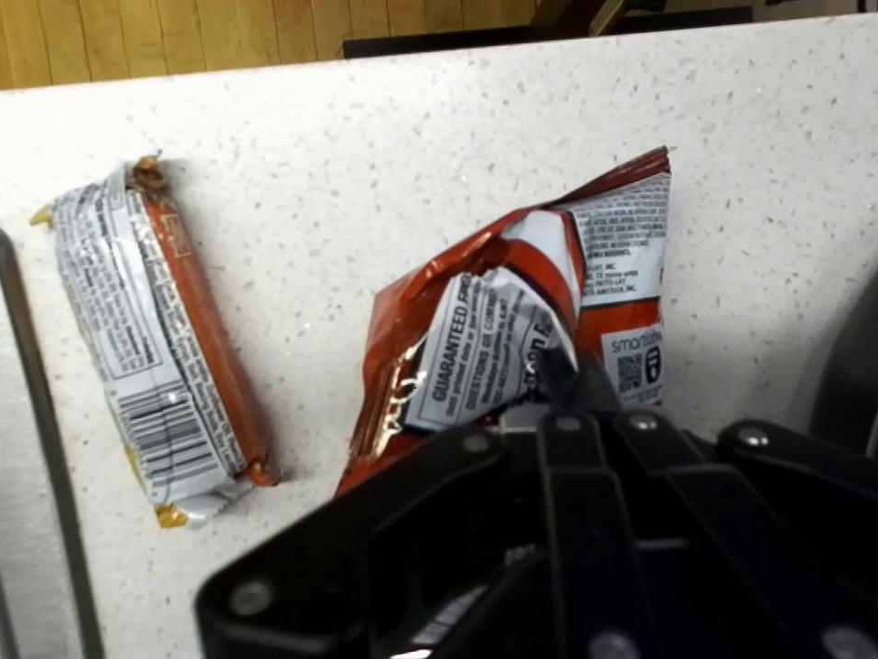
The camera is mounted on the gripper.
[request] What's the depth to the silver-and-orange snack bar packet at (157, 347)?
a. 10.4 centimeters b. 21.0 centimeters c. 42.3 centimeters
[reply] b
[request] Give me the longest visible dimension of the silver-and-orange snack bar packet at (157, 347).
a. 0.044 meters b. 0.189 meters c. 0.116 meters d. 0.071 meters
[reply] c
